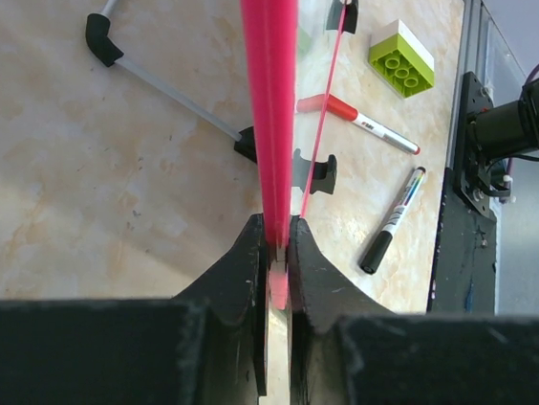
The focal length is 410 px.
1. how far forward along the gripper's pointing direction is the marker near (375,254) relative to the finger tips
76mm
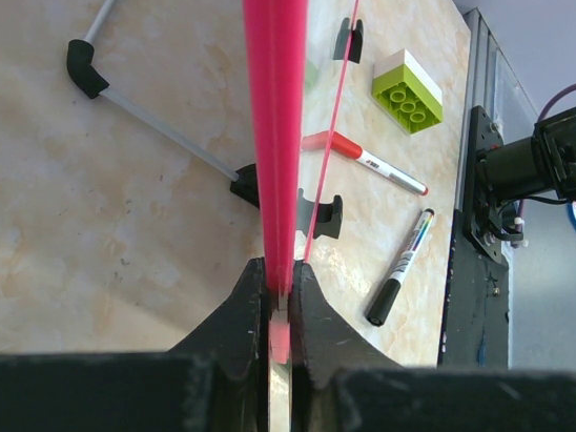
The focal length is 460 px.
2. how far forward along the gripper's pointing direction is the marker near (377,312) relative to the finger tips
70mm
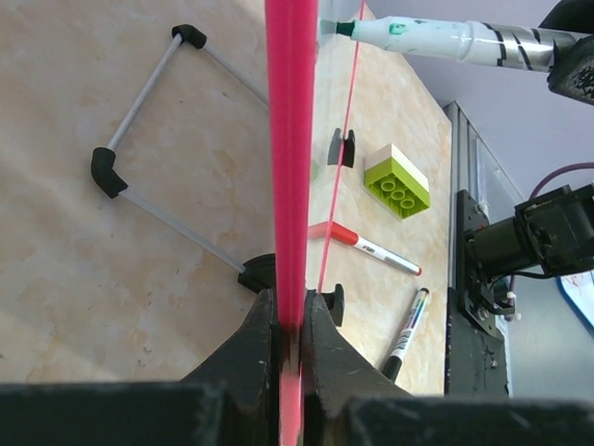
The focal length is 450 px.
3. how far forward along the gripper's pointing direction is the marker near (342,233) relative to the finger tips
155mm
